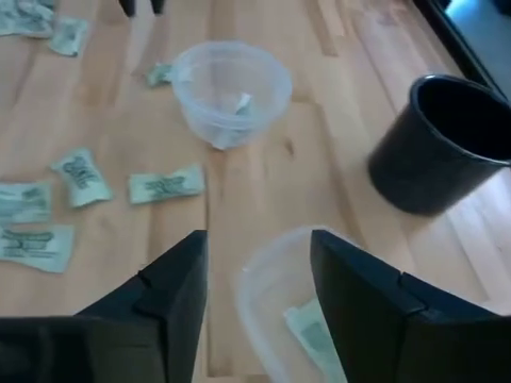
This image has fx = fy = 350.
Q: Which way is the black cup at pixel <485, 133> from the fingertips, left or right, and how far?
A: right: 21.0 centimeters
Q: How big is the sideways gap from the hand to the stray packet at pixel <77, 168>, and which way?
A: left: 13.9 centimeters
Q: How far should I advance the hand so its fingertips are level with the stray packet at pixel <77, 168>?
A: about 17.2 centimeters
Q: With 10 centimeters more along my pointing direction, would I still be short of the black cup? (yes/no)
A: yes
